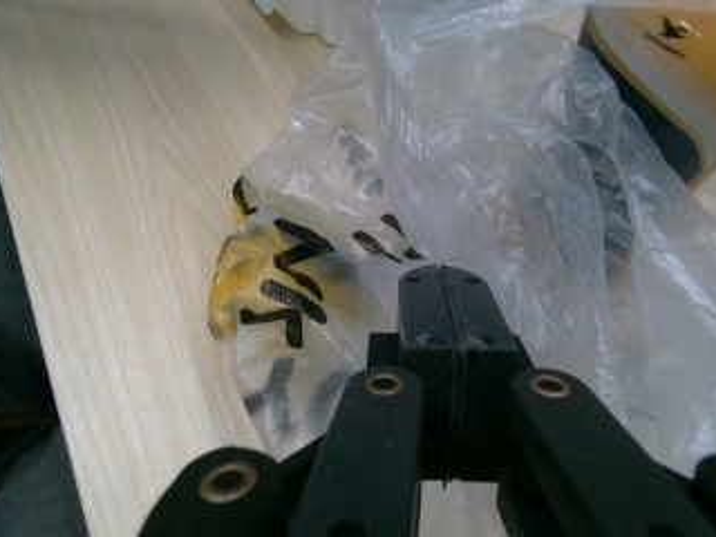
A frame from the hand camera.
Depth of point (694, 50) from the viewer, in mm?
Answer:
103 mm.
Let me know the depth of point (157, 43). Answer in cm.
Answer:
29.2 cm.
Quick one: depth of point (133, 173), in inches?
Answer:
9.5 in.
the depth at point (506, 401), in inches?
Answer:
2.8 in.
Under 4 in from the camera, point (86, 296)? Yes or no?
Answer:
No.
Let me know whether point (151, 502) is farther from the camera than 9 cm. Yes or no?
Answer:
Yes.
